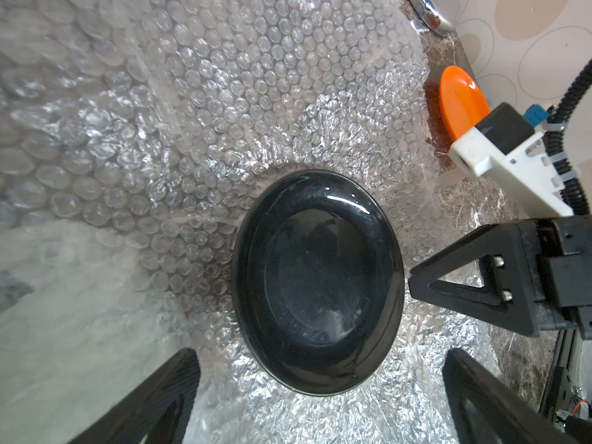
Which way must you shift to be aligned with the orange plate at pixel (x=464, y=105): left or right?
right

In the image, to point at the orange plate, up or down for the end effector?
up

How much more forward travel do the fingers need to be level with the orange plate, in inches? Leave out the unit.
14.1

